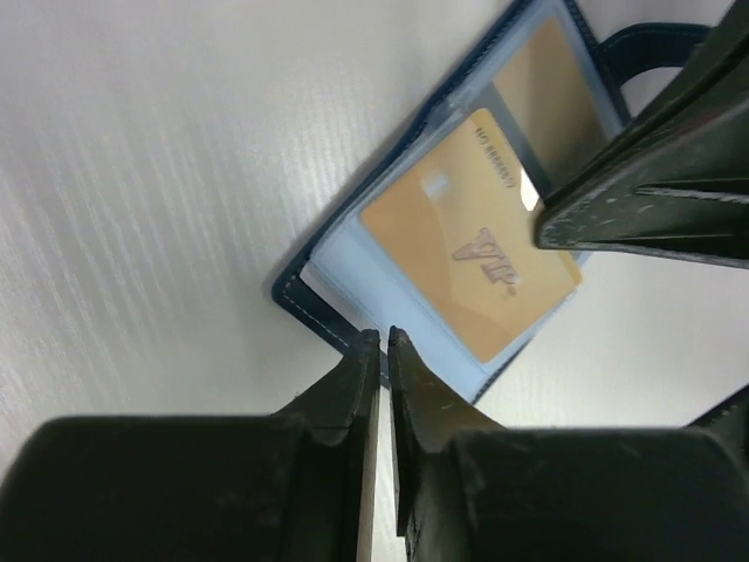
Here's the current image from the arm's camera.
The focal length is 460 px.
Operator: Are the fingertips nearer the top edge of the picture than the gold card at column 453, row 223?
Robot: no
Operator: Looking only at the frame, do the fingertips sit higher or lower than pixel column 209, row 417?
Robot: higher
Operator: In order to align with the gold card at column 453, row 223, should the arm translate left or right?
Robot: right
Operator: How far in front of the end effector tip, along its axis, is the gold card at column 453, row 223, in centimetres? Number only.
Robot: 3.7
